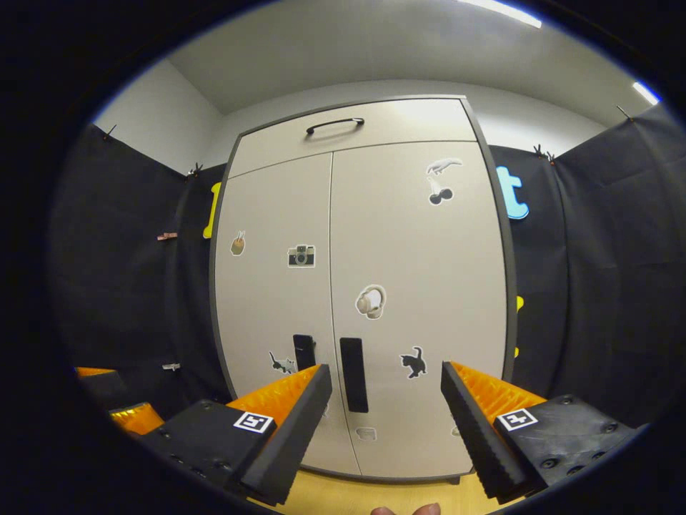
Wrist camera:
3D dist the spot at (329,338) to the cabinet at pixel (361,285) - 11.4 cm
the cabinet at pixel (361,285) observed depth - 34.5 cm
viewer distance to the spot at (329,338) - 35.2 cm
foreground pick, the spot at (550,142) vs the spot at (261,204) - the spot at (261,204)
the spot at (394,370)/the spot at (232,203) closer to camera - the spot at (394,370)
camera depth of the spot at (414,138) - 35.5 cm
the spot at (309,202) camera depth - 40.2 cm
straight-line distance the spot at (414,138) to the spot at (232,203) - 41.6 cm
